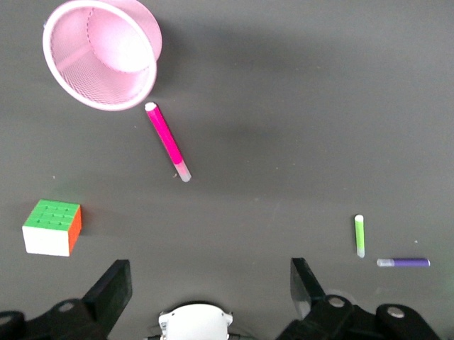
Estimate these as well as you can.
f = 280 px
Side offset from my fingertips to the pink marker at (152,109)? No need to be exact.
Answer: Roughly 3 inches left for the pink marker at (152,109).
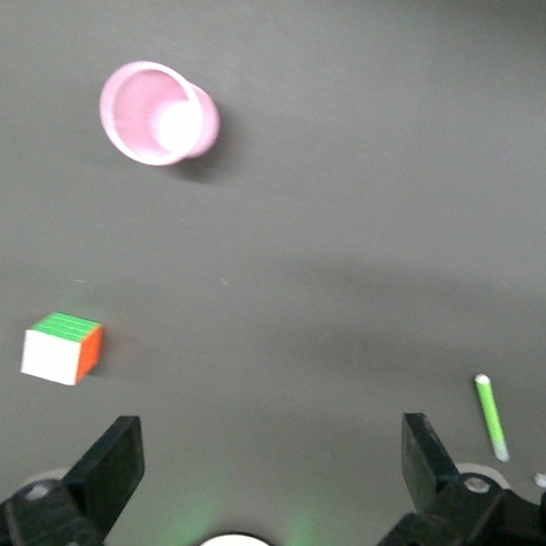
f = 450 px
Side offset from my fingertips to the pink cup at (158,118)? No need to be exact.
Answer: Roughly 6 inches left for the pink cup at (158,118).
